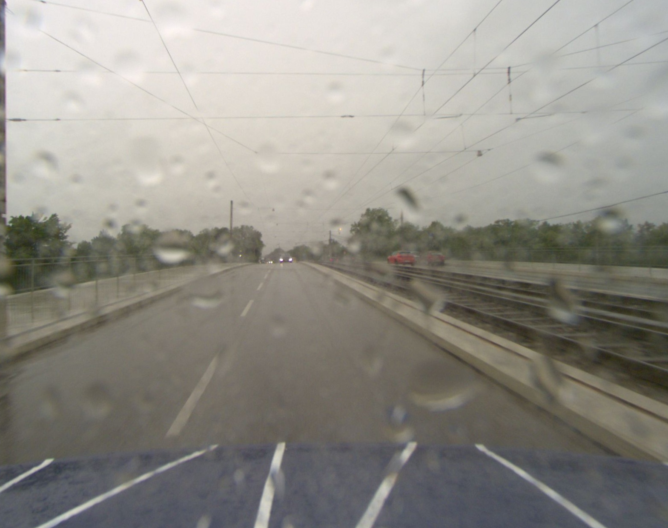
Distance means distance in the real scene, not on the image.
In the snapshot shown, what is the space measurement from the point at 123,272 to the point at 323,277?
11.2m

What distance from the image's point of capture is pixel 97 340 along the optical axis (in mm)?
7122

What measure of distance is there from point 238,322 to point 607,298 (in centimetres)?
1034

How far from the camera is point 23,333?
6842mm

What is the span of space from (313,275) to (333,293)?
9419mm

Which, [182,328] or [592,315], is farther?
[592,315]

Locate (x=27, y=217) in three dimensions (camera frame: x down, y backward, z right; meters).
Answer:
(-5.47, -41.20, -36.59)

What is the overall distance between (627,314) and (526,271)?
1925 cm

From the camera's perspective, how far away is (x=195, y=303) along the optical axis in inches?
471

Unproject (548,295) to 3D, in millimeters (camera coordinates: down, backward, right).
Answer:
(954, -13135, 6462)

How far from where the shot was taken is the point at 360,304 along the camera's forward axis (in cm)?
1167

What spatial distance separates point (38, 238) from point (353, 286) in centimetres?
4477

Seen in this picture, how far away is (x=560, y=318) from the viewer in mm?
8969

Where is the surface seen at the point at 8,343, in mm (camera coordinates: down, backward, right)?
(1397, -6092, -5731)

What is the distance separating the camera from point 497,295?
39.7ft

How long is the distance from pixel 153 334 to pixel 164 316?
204 cm

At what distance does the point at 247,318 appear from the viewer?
934cm

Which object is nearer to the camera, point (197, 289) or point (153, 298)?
point (153, 298)

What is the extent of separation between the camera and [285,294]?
1419 cm

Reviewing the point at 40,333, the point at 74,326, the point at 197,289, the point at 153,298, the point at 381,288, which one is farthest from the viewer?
the point at 197,289

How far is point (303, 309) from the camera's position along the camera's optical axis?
10.7 metres

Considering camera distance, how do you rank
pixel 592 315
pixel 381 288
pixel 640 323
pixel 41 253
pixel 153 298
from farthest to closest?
pixel 41 253 > pixel 381 288 > pixel 153 298 > pixel 592 315 > pixel 640 323

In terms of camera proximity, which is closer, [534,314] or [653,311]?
[534,314]
